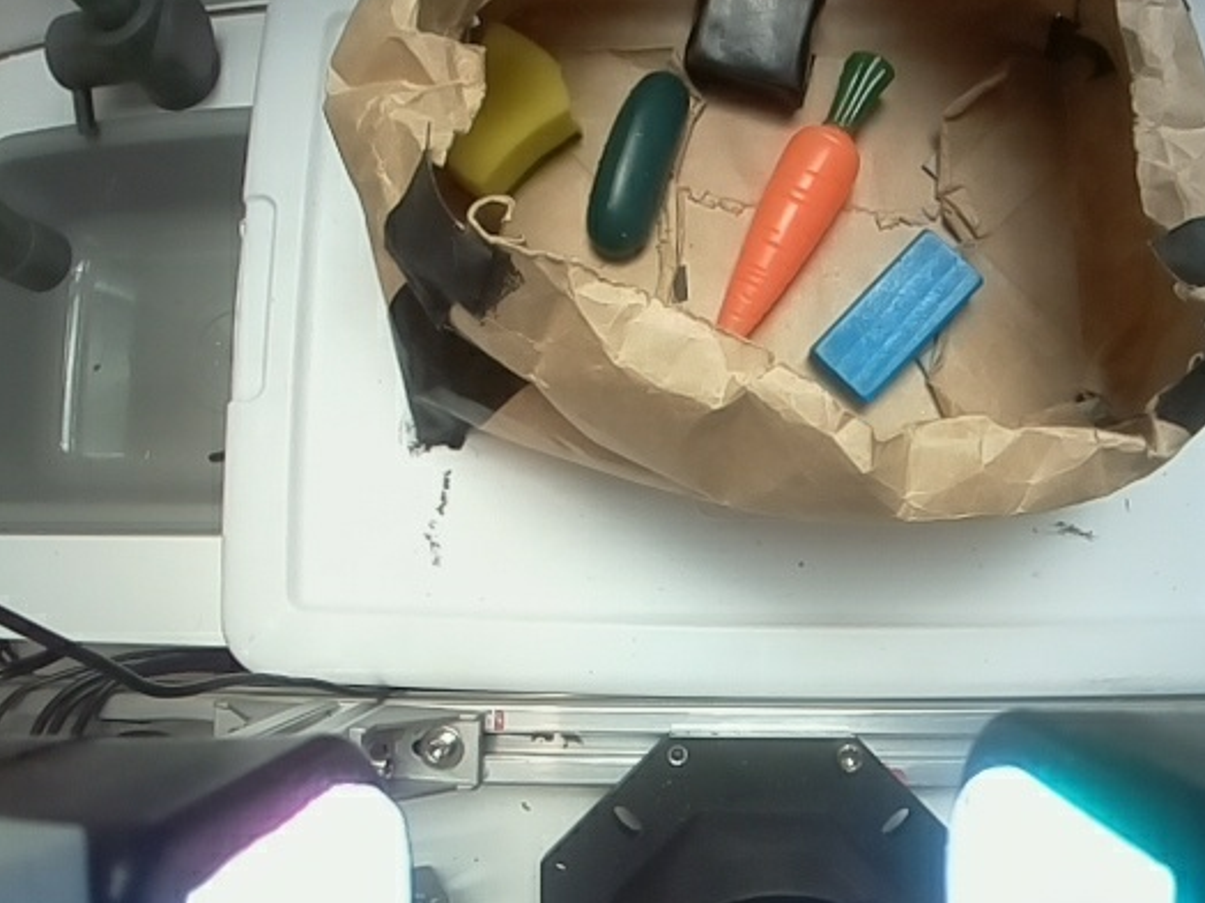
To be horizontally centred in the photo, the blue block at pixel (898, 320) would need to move left.
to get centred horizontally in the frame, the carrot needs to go left.
